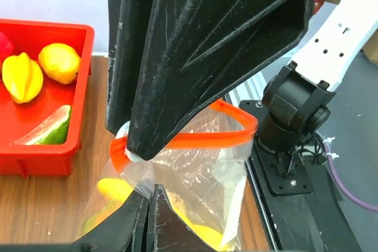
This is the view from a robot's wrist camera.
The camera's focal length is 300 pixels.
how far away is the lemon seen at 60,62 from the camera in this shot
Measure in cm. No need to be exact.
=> 49
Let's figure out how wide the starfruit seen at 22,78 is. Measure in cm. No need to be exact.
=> 7
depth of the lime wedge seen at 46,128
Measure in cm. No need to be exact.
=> 42
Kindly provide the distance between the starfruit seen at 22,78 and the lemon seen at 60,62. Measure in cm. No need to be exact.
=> 7
